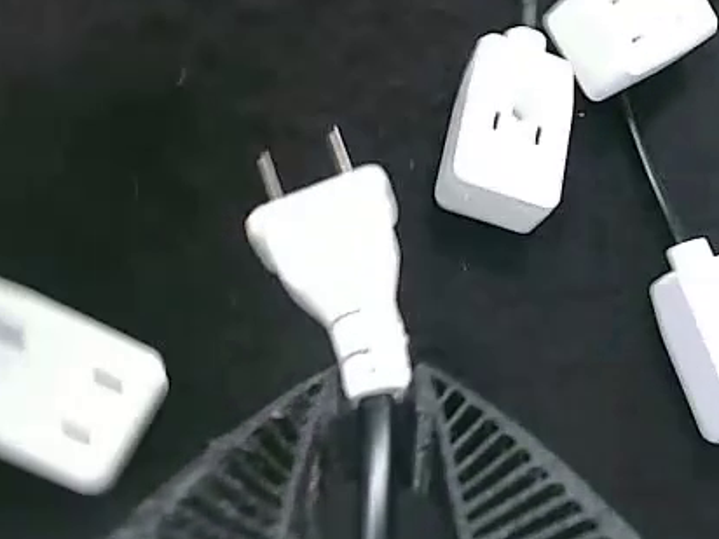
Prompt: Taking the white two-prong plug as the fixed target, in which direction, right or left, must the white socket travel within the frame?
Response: left

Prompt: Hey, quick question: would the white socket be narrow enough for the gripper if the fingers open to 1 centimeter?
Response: nope

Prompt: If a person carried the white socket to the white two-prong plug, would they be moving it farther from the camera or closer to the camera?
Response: closer

